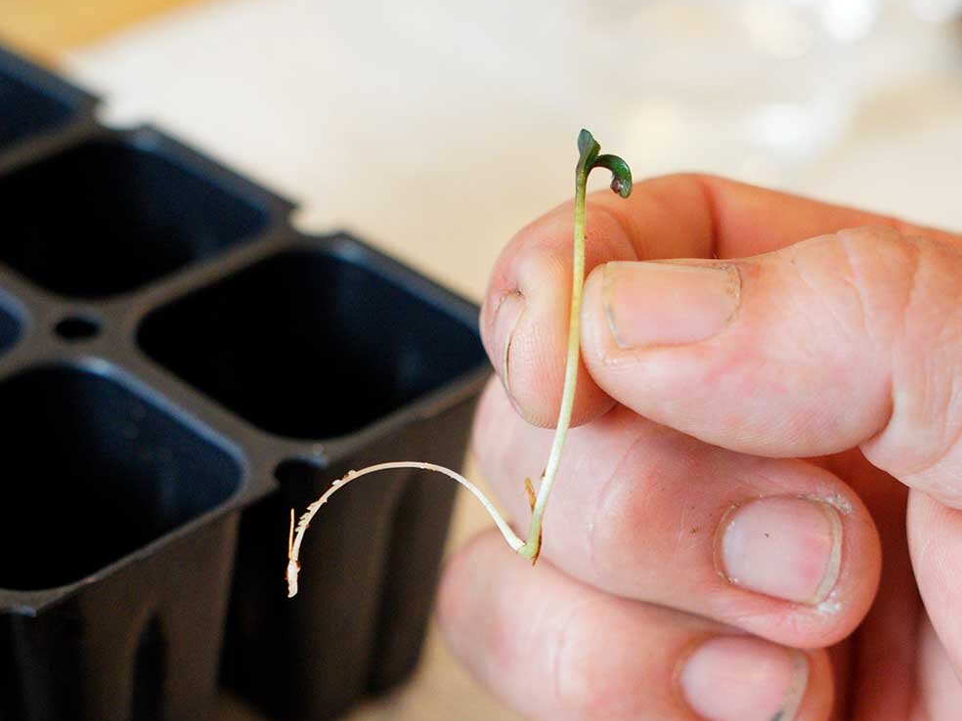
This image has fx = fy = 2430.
1. Please report the distance between the lens and the seedling. (in millimeters)
approx. 194 mm
